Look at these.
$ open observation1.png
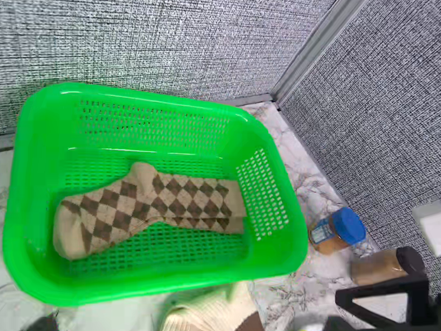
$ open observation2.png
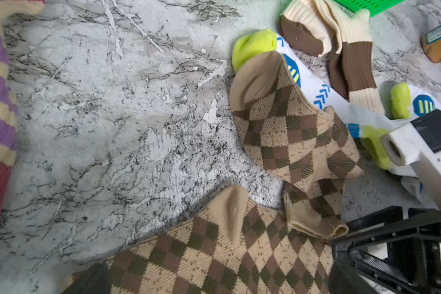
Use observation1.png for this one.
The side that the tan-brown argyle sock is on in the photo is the left.
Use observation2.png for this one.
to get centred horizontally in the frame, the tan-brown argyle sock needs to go left.
